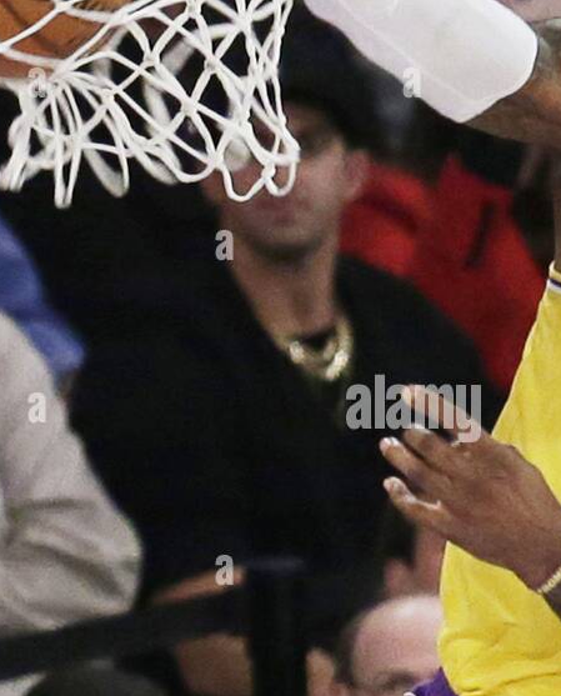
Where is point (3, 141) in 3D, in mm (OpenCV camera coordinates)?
(-522, -388, 10441)

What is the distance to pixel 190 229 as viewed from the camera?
10.4m

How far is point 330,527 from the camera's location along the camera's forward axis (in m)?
10.5

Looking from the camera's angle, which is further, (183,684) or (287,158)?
(183,684)

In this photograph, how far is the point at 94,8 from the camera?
6.25 meters

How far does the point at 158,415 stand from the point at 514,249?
1.08 meters

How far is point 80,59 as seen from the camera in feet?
20.7

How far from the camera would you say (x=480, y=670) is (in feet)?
23.3

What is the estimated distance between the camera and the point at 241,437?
33.5ft

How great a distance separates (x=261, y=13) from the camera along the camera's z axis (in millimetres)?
6481

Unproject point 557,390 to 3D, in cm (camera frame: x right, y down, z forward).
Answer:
(35, 5, 700)

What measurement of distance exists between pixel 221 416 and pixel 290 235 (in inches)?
15.6

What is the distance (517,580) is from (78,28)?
1109 millimetres

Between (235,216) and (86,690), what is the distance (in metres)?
1.08

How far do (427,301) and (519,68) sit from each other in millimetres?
4063

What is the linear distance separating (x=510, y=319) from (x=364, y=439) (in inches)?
21.7

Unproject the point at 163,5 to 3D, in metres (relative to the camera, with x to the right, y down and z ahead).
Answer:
(-0.14, -0.39, 6.39)

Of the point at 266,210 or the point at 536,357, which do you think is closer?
the point at 536,357

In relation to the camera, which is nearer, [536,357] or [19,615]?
[536,357]

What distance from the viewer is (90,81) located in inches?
256

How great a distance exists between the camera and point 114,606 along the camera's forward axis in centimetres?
1020
